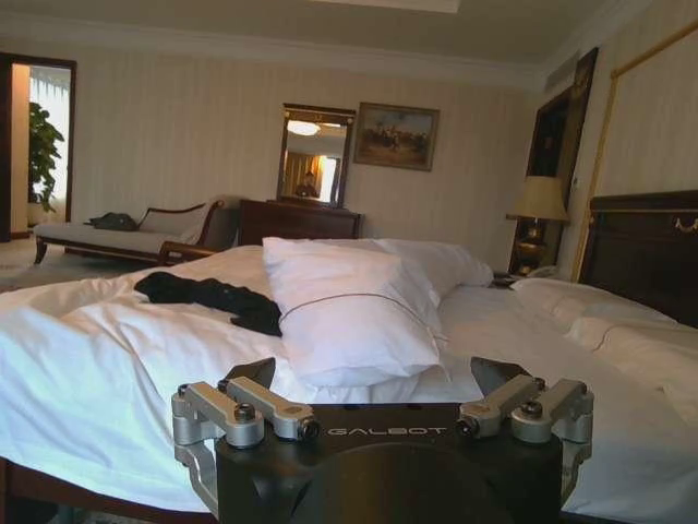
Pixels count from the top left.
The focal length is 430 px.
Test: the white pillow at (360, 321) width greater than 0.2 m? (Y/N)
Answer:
Y
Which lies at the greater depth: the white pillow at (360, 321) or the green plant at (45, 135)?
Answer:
the green plant
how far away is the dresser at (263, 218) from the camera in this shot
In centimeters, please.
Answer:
397.7 cm
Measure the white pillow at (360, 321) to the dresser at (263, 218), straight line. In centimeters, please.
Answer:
329.6 cm
